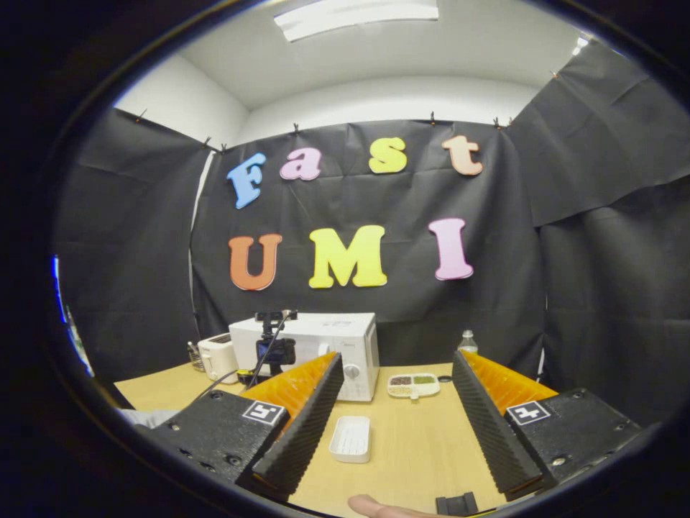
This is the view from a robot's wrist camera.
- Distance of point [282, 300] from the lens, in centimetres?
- Approximately 104.2 centimetres.
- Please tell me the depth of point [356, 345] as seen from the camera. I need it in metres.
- Roughly 0.526 metres.
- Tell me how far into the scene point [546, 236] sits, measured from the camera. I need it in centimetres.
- It's about 65.4 centimetres away.
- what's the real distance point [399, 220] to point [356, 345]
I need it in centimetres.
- Looks like 65.2 centimetres.
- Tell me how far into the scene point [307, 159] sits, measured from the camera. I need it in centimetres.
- The camera is 112.7 centimetres from point [307, 159].
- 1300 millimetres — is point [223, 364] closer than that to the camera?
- yes
